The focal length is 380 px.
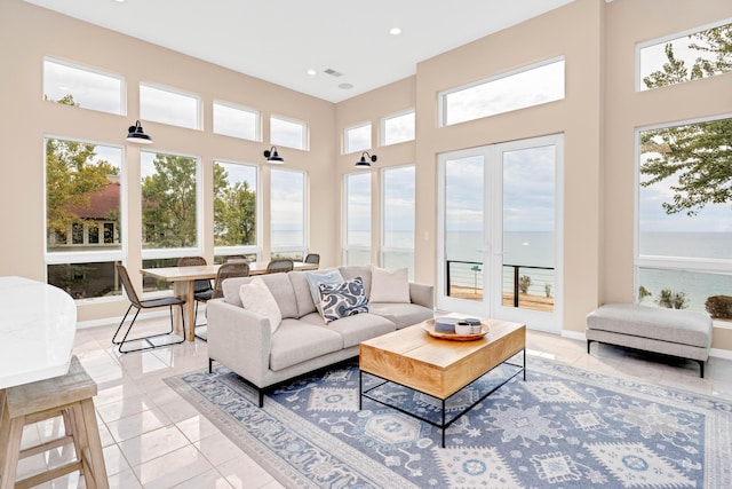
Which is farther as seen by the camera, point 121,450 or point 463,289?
point 463,289

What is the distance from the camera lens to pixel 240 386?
124 inches

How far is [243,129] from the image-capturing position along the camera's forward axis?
6.59m

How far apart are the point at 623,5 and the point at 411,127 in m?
3.22

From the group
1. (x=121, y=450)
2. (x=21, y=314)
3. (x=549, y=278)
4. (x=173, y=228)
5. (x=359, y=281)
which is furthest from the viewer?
(x=173, y=228)

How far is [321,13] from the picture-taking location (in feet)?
15.1

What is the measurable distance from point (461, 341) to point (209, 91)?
5.53 meters

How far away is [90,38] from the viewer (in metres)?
4.89

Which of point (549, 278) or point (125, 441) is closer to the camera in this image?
point (125, 441)

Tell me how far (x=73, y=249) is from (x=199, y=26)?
332 centimetres

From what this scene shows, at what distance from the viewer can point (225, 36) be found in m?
5.17

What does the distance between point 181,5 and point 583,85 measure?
15.7 ft

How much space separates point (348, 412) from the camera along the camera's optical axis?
2.71 meters

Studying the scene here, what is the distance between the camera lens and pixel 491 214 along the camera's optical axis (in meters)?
5.25

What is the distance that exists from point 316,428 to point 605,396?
2.24 metres

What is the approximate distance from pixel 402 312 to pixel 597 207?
2531mm

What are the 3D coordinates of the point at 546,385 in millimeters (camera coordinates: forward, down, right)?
(3158, 1170, 1499)

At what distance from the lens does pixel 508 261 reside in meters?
5.12

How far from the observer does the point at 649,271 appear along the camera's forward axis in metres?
4.25

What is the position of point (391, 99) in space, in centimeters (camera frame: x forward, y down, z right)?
(679, -260, 46)

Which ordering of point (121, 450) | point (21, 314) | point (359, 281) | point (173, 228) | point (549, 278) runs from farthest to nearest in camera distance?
point (173, 228) > point (549, 278) > point (359, 281) > point (121, 450) > point (21, 314)

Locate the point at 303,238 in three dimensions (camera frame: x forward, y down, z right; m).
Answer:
(7.56, -0.11, -1.24)

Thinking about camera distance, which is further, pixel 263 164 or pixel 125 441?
pixel 263 164
